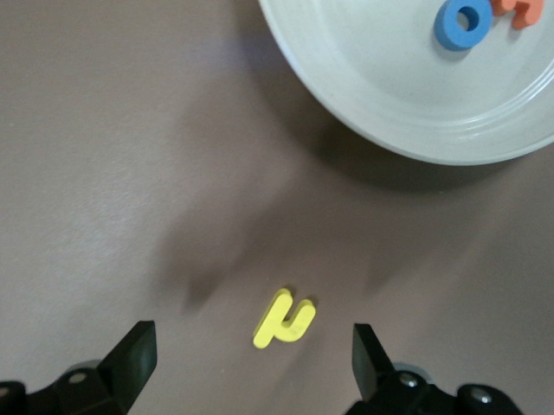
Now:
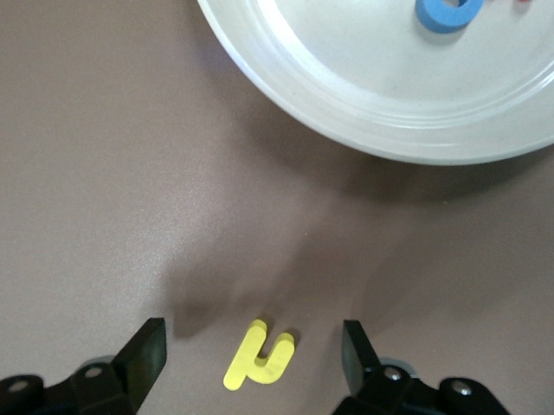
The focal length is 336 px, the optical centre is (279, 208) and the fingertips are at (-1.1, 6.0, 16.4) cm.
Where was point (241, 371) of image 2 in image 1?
[269, 332]
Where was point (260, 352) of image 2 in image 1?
[286, 315]
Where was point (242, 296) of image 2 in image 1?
[271, 269]
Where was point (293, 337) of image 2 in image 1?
[313, 303]
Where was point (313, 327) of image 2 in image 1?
[330, 295]
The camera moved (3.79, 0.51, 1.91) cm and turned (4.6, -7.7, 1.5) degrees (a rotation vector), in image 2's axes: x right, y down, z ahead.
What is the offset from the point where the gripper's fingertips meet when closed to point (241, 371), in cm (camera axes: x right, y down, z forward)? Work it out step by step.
Match in image 1: (269, 332)
Lens distortion: small
With the camera's turn undone = (269, 332) rotated by (-4.6, 7.7, -1.5) degrees = (318, 364)
Parallax in x = 318 - 241 = 77 px
Pixels from centre = 318 - 279 = 39 px
Depth = (focal length · move right - pixels from centre · move ahead) / parallax = (336 · 3.79 - 39 · 1.91) / 77 = (1273.44 - 74.49) / 77 = 1198.95 / 77 = 15.6 cm
Right of the camera = (x - centre x) · depth / focal length = (241 - 279) · 15.6 / 336 = -1.8 cm
Down from the camera = (y - centre y) · depth / focal length = (371 - 208) · 15.6 / 336 = 7.6 cm
Offset = (right, down, depth) - fingertips = (-1.8, 7.6, 15.6) - (-1.1, 6.0, 16.4) = (-0.7, 1.6, -0.8) cm
Between the fingers? maybe
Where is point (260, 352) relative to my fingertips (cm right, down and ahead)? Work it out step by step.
Match in image 1: (286, 315)
Lens distortion: small
With the camera's turn undone = (286, 315) rotated by (-4.6, 7.7, -1.5) degrees = (336, 346)
Parallax in x = 336 - 260 = 76 px
Pixels from centre = 336 - 279 = 57 px
Depth = (focal length · move right - pixels from centre · move ahead) / parallax = (336 · 3.79 - 57 · 1.91) / 76 = (1273.44 - 108.87) / 76 = 1164.57 / 76 = 15.3 cm
Right of the camera = (x - centre x) · depth / focal length = (260 - 279) · 15.3 / 336 = -0.9 cm
Down from the camera = (y - centre y) · depth / focal length = (352 - 208) · 15.3 / 336 = 6.6 cm
Offset = (right, down, depth) - fingertips = (-0.9, 6.6, 15.3) - (-1.1, 6.0, 16.4) = (0.2, 0.6, -1.1) cm
Between the fingers? yes
